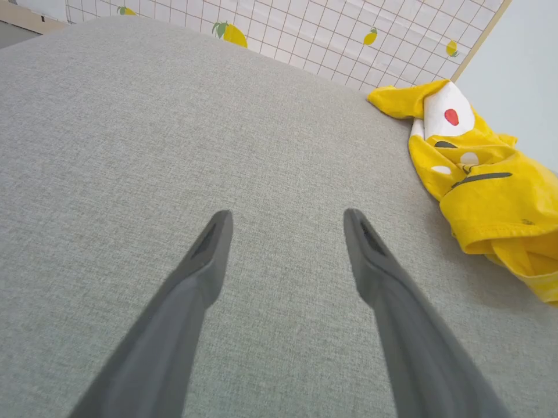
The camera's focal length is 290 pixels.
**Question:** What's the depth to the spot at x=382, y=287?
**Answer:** around 75 millimeters

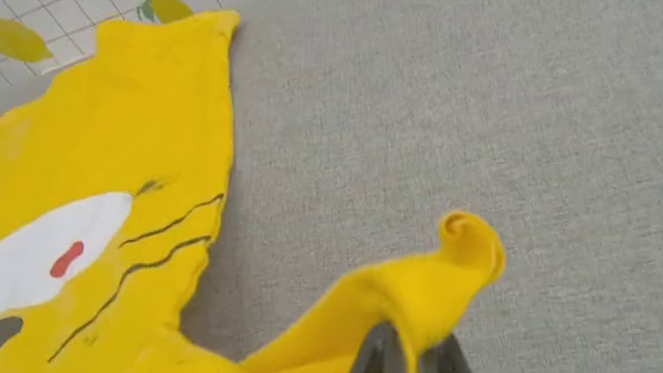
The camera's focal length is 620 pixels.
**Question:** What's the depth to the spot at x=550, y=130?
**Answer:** around 250 millimeters

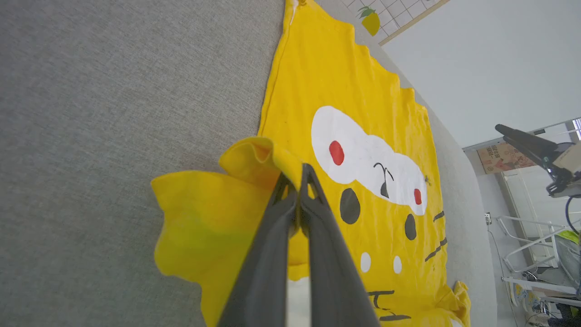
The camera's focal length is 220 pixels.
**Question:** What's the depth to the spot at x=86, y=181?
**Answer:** around 109 millimeters

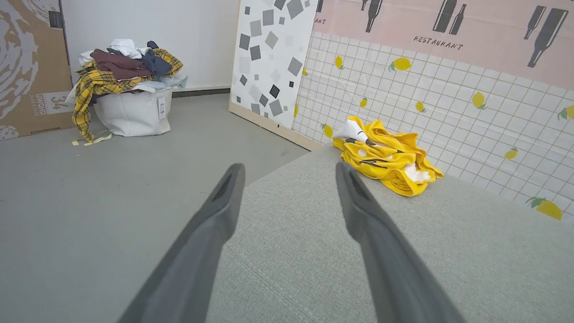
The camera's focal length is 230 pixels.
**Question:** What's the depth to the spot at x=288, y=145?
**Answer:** around 1382 millimeters

